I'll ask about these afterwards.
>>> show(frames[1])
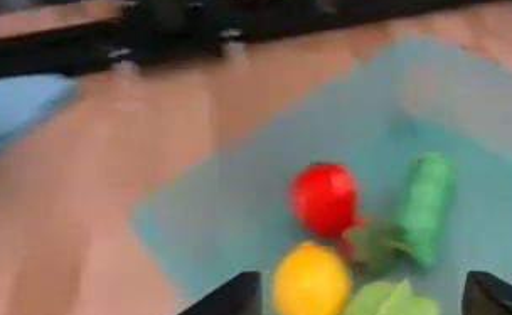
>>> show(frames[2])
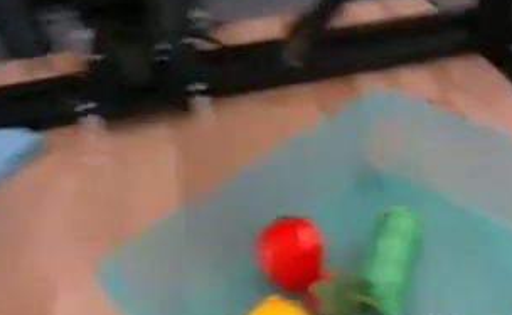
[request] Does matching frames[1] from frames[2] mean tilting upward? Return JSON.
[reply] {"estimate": "no"}
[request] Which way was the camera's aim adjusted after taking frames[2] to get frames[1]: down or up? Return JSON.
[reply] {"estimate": "down"}
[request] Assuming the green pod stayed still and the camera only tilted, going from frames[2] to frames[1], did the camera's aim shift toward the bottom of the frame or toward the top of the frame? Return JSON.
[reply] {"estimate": "toward the bottom of the frame"}
